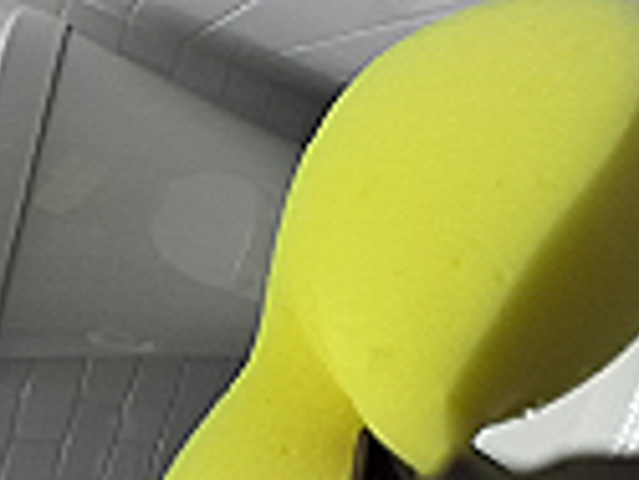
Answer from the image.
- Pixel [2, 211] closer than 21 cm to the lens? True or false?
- False.
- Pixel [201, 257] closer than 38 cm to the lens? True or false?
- False.
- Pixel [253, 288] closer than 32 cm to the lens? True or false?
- False.
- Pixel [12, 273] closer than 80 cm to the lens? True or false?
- True.
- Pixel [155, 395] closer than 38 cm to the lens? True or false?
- False.
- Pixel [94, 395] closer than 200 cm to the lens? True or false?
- True.
